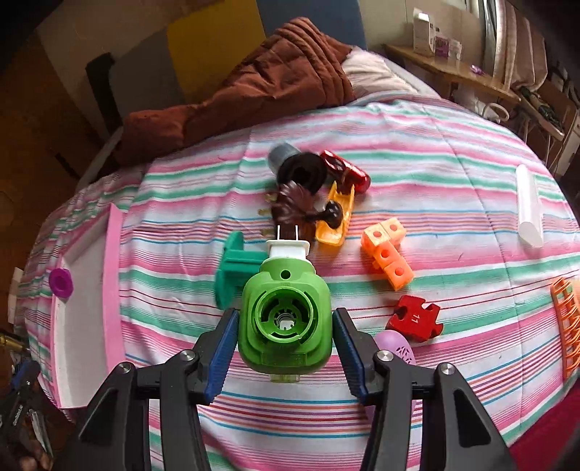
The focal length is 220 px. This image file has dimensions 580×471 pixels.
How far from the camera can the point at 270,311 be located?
10.7 centimetres

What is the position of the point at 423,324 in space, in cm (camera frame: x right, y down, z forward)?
(10.9, 5.6, 14.5)

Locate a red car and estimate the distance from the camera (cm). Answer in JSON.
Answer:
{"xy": [346, 170], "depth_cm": 22.8}

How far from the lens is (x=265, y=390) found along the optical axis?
0.156 metres

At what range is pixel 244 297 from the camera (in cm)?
11.4

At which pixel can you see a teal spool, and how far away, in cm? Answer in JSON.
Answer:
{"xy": [236, 268], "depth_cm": 18.0}

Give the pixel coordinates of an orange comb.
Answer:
(567, 322)

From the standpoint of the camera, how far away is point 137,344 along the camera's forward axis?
18.7 centimetres

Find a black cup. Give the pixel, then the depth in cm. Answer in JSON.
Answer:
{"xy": [303, 172], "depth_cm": 22.5}

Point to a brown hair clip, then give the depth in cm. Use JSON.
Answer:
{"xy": [297, 210], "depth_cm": 18.3}

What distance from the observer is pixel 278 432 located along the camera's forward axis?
135mm

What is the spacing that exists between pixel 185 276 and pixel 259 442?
180 millimetres

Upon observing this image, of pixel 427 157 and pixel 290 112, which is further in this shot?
pixel 290 112

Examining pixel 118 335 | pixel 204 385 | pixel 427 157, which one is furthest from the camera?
pixel 427 157

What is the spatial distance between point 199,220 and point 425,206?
26.8cm

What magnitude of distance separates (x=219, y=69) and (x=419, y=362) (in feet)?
3.224

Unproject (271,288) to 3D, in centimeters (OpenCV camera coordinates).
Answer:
(-0.7, 1.7, 10.6)

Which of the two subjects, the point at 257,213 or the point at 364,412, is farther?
the point at 257,213

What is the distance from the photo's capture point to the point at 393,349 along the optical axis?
0.132 metres

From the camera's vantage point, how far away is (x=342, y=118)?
0.311 metres

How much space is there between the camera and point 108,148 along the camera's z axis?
2.197 feet

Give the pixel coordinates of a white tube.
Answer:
[529,206]

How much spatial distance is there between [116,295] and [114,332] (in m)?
0.053
